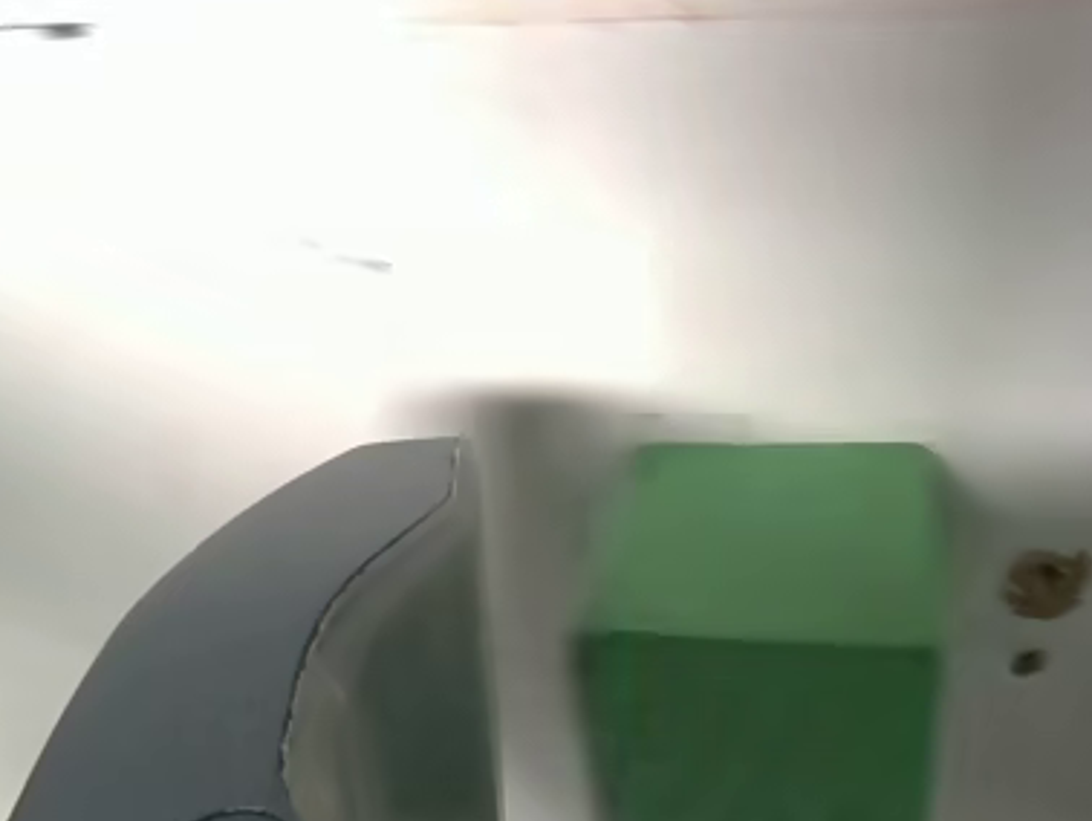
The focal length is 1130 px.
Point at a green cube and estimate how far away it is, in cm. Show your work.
Position in the image: (758, 637)
Endpoints: (579, 642), (939, 670)
Apparent size = √((939 − 579)² + (670 − 642)²) = 361 px
Actual size ≈ 3.7 cm
Distance from the camera = focal length × actual size / apparent size = 1130 × 3.7 / 361 = 11.6 cm
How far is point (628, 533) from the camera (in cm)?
13.6
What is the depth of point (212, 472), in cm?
18.0
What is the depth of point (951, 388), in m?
0.138
